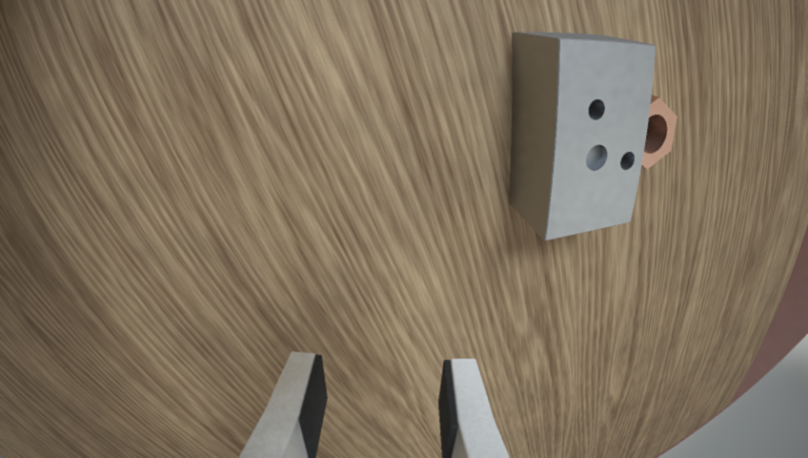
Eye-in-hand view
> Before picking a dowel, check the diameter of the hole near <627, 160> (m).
0.01 m.
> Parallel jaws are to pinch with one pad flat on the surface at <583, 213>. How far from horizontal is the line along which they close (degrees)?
90 degrees.
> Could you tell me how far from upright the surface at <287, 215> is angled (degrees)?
90 degrees.
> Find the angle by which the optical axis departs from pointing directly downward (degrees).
32 degrees.
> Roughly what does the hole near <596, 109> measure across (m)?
0.01 m.
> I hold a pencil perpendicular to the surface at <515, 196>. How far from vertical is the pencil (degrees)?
90 degrees.
